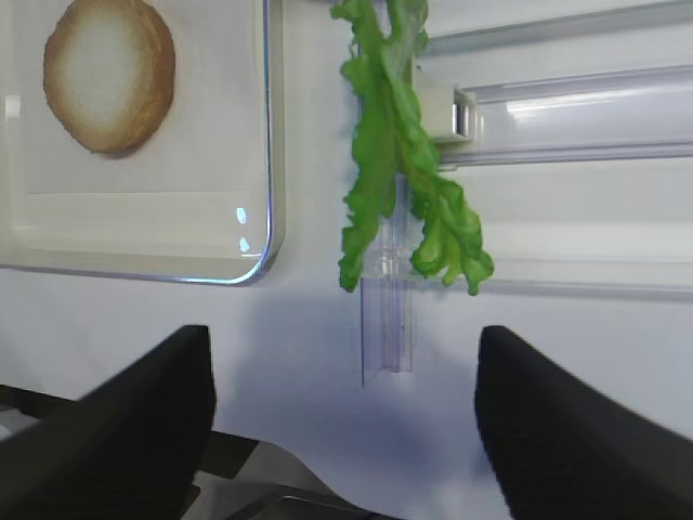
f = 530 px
I need to point straight at the golden-brown bun. How much left/right, how much up/down?
A. left by 13.7 cm / down by 5.4 cm B. right by 13.7 cm / down by 5.4 cm C. right by 13.7 cm / up by 5.4 cm D. left by 13.7 cm / up by 5.4 cm
D. left by 13.7 cm / up by 5.4 cm
if the hand moves 9.6 cm straight ahead, does it still fall short of the golden-brown bun
A. Yes B. No
A. Yes
